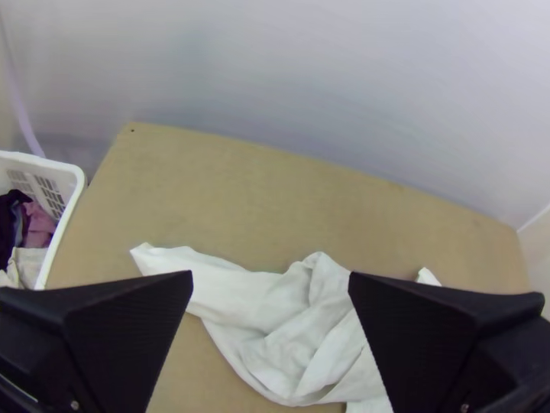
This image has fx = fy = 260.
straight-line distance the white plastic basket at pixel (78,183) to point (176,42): 308 mm
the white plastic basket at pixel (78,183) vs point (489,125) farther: point (489,125)
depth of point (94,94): 455 mm
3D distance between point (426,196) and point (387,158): 136 mm
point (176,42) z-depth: 384 mm
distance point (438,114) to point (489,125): 161 mm
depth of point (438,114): 475 mm
